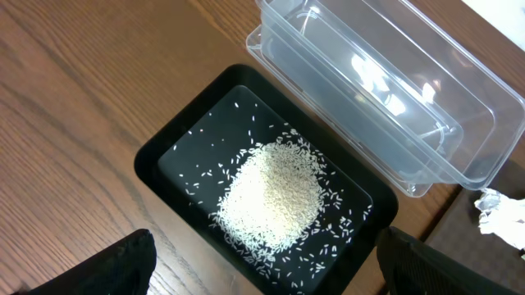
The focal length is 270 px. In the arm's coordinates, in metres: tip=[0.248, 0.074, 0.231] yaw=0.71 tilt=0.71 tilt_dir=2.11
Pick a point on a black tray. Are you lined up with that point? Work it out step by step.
Black tray: at (208, 147)
Going straight down, the gripper lands at: (234, 222)
Gap right in the picture ≈ -0.035 m
Gap up in the picture ≈ 0.092 m
Picture right, in the arm's axes = (cos(yaw), sin(yaw)) = (cos(0.71), sin(0.71)) = (0.758, 0.652)
Picture up, in the arm's axes = (-sin(yaw), cos(yaw)) = (-0.652, 0.758)
Move = gap right × picture right + gap up × picture up = -0.035 × (0.758, 0.652) + 0.092 × (-0.652, 0.758) = (-0.087, 0.047) m
Target = tip + move = (0.248, 0.074) + (-0.087, 0.047) = (0.161, 0.121) m
Length of the move = √((-0.087)² + 0.047²) = 0.099 m
Lined up (within 0.02 m)? 0.099 ≥ 0.02, so no
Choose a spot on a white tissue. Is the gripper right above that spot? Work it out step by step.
White tissue: at (502, 216)
Going straight down, the gripper lands at: (234, 222)
Gap right in the picture ≈ 0.341 m
Gap up in the picture ≈ 0.007 m
Picture right, in the arm's axes = (cos(yaw), sin(yaw)) = (cos(0.71), sin(0.71)) = (0.758, 0.652)
Picture up, in the arm's axes = (-sin(yaw), cos(yaw)) = (-0.652, 0.758)
Move = gap right × picture right + gap up × picture up = 0.341 × (0.758, 0.652) + 0.007 × (-0.652, 0.758) = (0.254, 0.228) m
Target = tip + move = (0.248, 0.074) + (0.254, 0.228) = (0.502, 0.302) m
Length of the move = √(0.254² + 0.228²) = 0.341 m
Lined up (within 0.02 m)? 0.341 ≥ 0.02, so no
